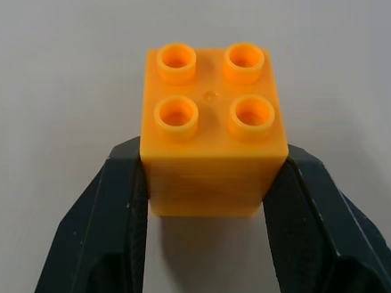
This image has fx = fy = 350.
measured depth of the orange-yellow cube at (212,126) = 0.079 meters.
greater camera distance (pixel (157,221), pixel (323,173)) = Pixel (157,221).
distance pixel (173,113) to pixel (219,75) = 0.016 meters.
